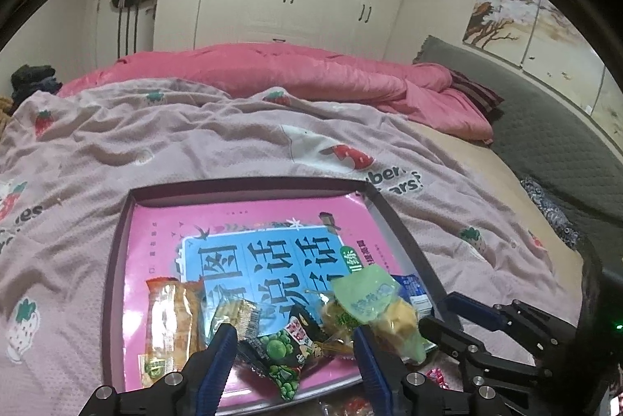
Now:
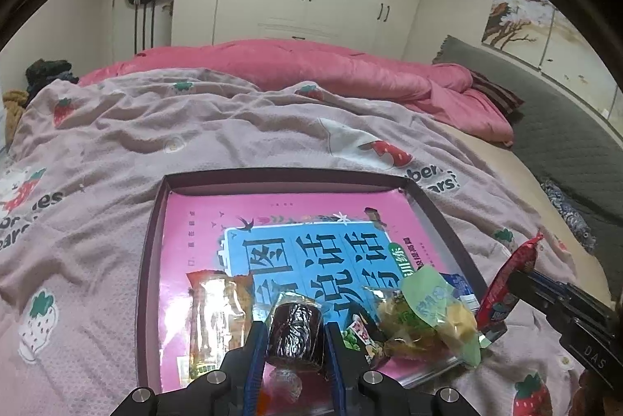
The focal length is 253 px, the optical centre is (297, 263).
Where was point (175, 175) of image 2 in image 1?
[139, 189]
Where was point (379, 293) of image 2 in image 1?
[325, 296]
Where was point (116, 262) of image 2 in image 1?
[87, 271]
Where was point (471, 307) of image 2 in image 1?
[423, 307]
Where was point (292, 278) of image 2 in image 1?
[241, 283]
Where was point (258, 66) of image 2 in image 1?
[229, 73]
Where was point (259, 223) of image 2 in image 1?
[214, 231]
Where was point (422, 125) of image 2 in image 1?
[392, 126]
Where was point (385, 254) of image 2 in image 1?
[336, 257]
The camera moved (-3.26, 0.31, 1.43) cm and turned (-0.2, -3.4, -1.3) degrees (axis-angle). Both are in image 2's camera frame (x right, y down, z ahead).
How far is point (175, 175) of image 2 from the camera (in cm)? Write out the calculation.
Match in image 1: (139, 189)
Lens distortion: too large to triangulate
Estimated depth ≈ 22.0 cm
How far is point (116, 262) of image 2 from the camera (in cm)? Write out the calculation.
Match in image 1: (87, 271)
Lens distortion: too large to triangulate
Estimated depth ≈ 17.8 cm
